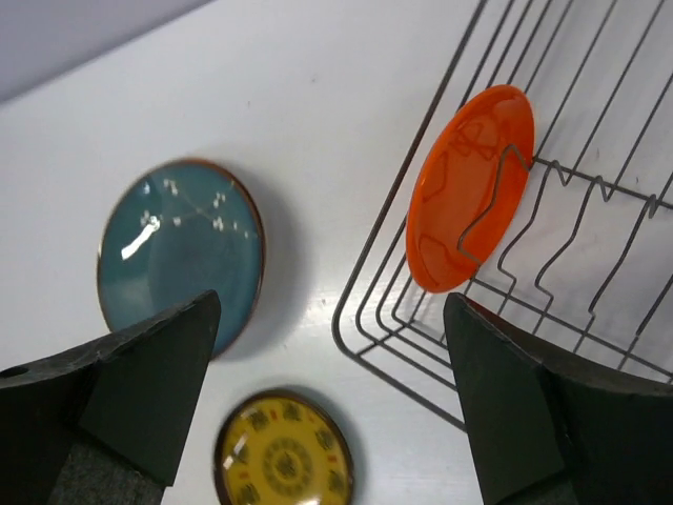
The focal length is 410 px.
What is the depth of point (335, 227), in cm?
40.8
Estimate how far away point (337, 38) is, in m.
0.425
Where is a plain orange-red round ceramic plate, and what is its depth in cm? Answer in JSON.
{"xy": [454, 188], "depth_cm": 26.4}
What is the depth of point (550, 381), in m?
0.075
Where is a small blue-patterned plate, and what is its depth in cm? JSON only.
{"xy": [183, 236], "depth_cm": 43.8}
